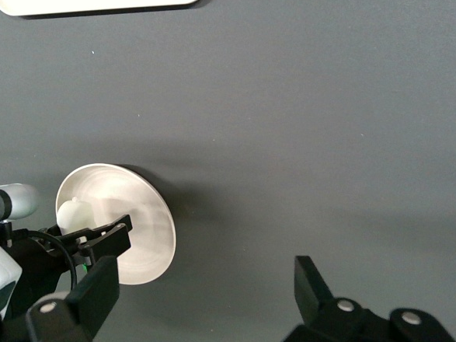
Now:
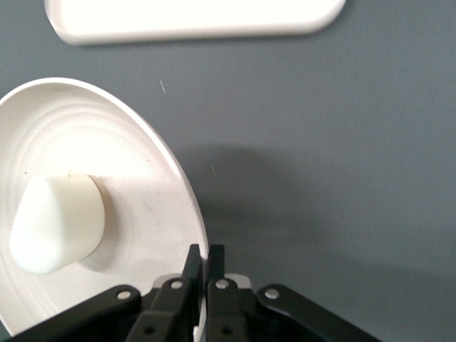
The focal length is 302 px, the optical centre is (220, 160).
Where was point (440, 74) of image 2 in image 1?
[279, 32]
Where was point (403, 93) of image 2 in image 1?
[257, 47]
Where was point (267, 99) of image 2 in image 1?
[166, 56]
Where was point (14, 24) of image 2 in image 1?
out of view
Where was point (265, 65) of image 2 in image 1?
[161, 29]
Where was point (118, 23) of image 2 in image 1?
out of view
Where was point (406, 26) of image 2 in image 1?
out of view
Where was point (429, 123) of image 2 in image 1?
[275, 68]
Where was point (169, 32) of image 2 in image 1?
[88, 4]
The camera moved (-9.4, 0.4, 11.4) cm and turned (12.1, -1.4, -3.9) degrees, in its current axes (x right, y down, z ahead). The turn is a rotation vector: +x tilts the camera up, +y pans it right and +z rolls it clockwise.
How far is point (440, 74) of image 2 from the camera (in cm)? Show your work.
Same point in image 1: (279, 32)
Lens distortion: small
Corrected for the turn = (279, 32) rotated by (-12.1, 1.4, 3.9) degrees = (289, 106)
Parallax in x = 289 - 440 = -151 px
Pixels from centre = 289 - 220 = 69 px
Depth = (focal length × move right - pixels from centre × move ahead) / parallax = (302 × (-9.4) - 69 × 11.4) / (-151) = (-2838.8 - 786.6) / (-151) = -3625.4 / (-151) = 24.0 cm
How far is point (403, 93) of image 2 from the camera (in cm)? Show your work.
Same point in image 1: (257, 47)
Lens distortion: small
Corrected for the turn = (257, 47) rotated by (-12.1, 1.4, 3.9) degrees = (268, 118)
Parallax in x = 268 - 403 = -135 px
Pixels from centre = 268 - 220 = 48 px
Depth = (focal length × move right - pixels from centre × move ahead) / parallax = (302 × (-9.4) - 48 × 11.4) / (-135) = (-2838.8 - 547.2) / (-135) = -3386 / (-135) = 25.1 cm
